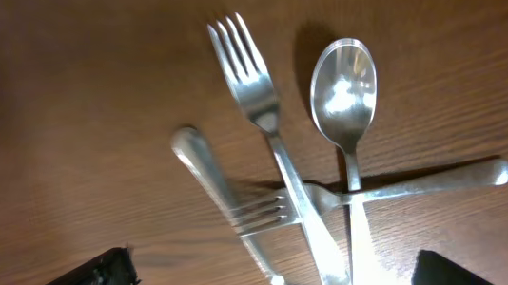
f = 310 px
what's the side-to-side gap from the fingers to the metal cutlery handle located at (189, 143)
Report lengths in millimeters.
Close to 53 mm to the left.
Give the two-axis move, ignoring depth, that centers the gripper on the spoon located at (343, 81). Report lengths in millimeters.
Approximately 47 mm to the right and 30 mm up.
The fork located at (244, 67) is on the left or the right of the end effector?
From what I can see, left.
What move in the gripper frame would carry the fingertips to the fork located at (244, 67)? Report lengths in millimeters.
Using the gripper's own axes, the move from the fingertips to the fork located at (244, 67) is 17 mm to the left, 38 mm up and 131 mm forward.
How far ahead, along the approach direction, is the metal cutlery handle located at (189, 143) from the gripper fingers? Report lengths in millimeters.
114 mm from the fingertips.
